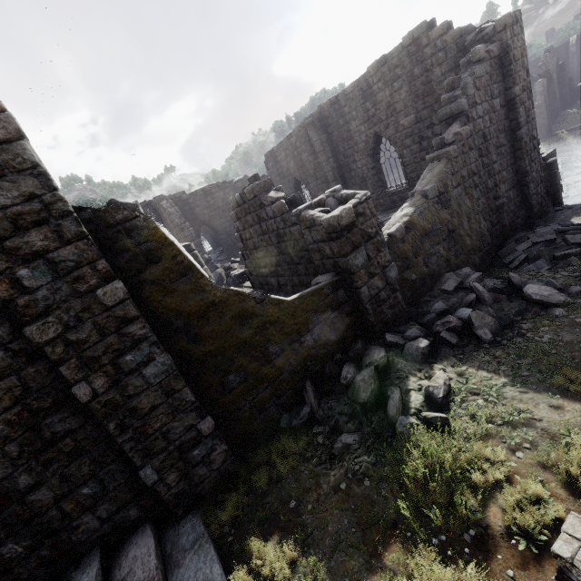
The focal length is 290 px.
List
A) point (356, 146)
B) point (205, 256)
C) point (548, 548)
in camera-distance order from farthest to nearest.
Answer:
point (205, 256) → point (356, 146) → point (548, 548)

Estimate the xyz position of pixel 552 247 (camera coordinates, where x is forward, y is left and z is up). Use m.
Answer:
(9.55, -8.61, 1.42)

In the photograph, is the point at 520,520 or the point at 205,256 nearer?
the point at 520,520

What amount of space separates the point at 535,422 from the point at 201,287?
5970 mm

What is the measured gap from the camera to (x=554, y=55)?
33.0 meters

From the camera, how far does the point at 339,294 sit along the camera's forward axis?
7.10m

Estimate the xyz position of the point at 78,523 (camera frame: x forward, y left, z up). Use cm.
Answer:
(471, 343, -377)

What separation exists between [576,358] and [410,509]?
14.3 feet

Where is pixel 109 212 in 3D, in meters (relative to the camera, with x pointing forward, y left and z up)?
(4.67, 2.91, 1.25)

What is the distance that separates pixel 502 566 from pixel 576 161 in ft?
121

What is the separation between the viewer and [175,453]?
16.7 ft

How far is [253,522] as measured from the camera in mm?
4625

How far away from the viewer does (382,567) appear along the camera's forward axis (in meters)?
3.60

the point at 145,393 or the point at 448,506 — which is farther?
the point at 145,393

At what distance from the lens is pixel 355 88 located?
595 inches

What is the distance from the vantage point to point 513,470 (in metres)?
4.03

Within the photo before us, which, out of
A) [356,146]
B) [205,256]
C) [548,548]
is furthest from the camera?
[205,256]

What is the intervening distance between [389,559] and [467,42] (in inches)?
598

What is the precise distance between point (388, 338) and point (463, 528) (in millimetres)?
3834

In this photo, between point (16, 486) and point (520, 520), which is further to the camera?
point (16, 486)

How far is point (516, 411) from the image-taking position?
15.6ft

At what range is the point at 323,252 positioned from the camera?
733cm

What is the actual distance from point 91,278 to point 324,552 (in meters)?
5.14
